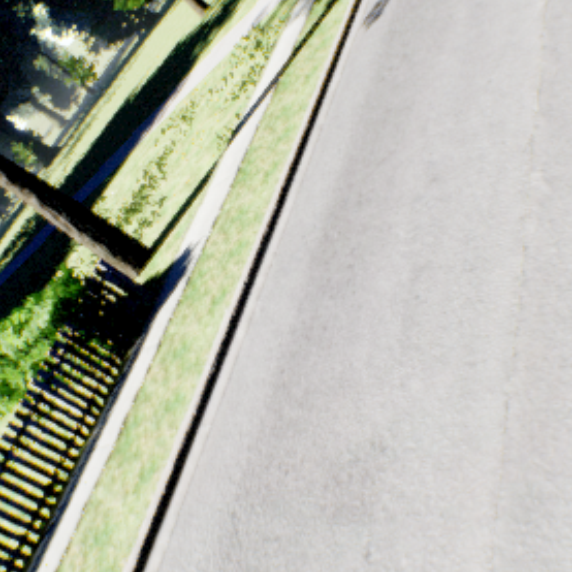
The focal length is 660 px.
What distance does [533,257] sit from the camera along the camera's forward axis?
5251 millimetres

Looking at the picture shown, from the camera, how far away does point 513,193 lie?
5.89m

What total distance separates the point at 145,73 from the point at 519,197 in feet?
145

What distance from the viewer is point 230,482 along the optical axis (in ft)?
22.3

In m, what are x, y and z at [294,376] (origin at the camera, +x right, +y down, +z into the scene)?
(0.06, 0.93, 6.99)

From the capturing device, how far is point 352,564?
491 centimetres

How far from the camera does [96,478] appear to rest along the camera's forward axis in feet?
30.8

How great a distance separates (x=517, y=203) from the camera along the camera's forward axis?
577cm

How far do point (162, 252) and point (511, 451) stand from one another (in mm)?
10574

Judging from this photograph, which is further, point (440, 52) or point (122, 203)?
point (122, 203)

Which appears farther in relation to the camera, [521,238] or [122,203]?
[122,203]

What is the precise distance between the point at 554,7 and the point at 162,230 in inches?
395

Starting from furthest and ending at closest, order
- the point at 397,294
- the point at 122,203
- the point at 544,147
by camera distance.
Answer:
the point at 122,203 → the point at 397,294 → the point at 544,147

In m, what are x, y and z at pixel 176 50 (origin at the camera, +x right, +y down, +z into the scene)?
(-6.43, -13.73, 37.34)

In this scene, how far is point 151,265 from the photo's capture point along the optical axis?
46.2ft

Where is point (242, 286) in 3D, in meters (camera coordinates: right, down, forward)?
(-0.63, -0.02, 9.19)

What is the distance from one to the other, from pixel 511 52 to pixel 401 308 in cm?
327

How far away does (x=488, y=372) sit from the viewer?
195 inches

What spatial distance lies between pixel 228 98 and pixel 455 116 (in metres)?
11.5

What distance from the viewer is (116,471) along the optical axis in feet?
29.2

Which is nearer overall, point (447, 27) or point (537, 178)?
point (537, 178)

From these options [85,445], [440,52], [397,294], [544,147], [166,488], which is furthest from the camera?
[85,445]

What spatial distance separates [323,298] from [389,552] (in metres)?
3.24
